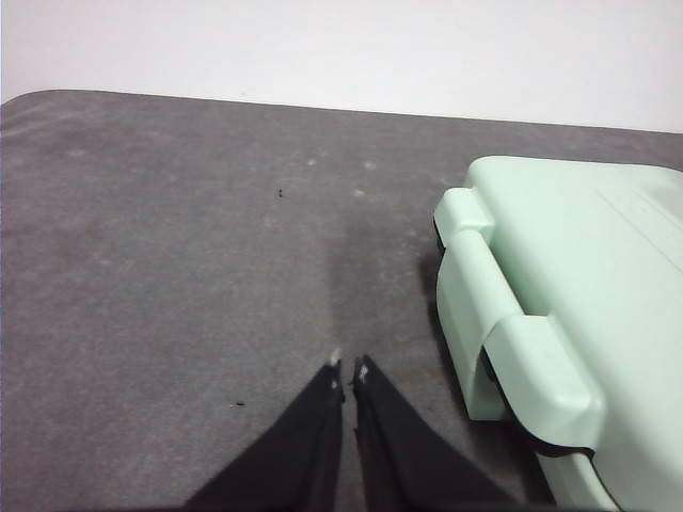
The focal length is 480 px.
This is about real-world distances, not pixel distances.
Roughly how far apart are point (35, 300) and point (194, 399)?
13.3 cm

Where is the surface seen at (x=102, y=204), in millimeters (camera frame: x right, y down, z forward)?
(-204, -43, 404)

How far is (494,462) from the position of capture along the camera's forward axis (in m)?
0.235

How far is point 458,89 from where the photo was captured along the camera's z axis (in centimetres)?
68.3

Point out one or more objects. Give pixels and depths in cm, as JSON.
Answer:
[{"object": "flat cover", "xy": [576, 277], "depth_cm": 21.8}]

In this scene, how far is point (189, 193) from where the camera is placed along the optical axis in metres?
0.434

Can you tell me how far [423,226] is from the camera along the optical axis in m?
0.426

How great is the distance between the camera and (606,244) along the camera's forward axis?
0.245 meters

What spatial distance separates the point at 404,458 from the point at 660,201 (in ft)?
0.954

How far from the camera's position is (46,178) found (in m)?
0.433

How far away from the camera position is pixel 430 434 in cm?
8.3

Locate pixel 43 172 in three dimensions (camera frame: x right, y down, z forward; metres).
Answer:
(-0.278, -0.077, 0.442)

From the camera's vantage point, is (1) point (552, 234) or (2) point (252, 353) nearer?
(1) point (552, 234)

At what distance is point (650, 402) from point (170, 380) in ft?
0.718

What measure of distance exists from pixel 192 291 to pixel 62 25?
0.491 metres

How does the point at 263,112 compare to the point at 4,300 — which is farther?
the point at 263,112

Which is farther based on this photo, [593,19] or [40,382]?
[593,19]

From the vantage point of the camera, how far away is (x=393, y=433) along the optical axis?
8.3 centimetres
